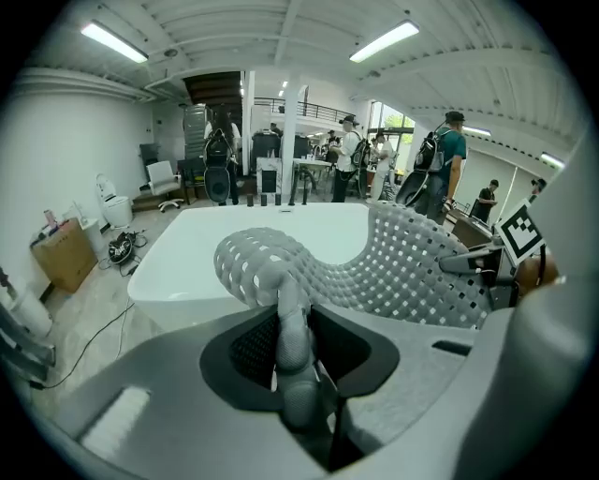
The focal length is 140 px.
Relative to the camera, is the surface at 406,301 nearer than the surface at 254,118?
Yep.
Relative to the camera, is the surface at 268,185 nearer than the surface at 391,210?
Nope.
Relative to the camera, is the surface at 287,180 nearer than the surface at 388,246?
Nope.
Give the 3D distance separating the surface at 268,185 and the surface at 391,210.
Approximately 246.1 cm.
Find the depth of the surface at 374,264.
Approximately 32.2 cm.
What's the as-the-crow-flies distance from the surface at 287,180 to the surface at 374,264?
Approximately 287.3 cm.
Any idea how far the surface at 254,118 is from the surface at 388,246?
Approximately 424.2 cm.
